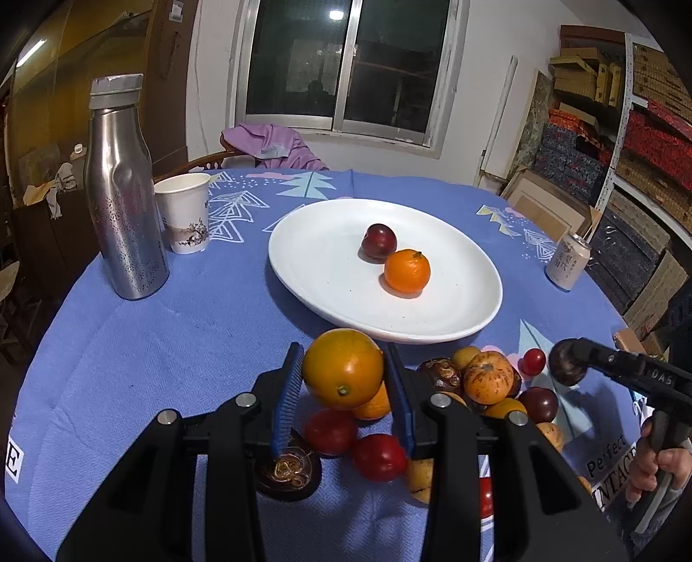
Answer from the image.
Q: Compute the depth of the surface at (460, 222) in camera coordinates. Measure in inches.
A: 18 in
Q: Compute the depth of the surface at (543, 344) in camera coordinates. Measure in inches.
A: 9 in
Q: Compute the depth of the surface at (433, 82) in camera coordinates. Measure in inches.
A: 44 in
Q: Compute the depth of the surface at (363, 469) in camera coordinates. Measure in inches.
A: 5 in
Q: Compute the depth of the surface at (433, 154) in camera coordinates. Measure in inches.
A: 52 in
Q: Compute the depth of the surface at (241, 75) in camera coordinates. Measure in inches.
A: 40 in
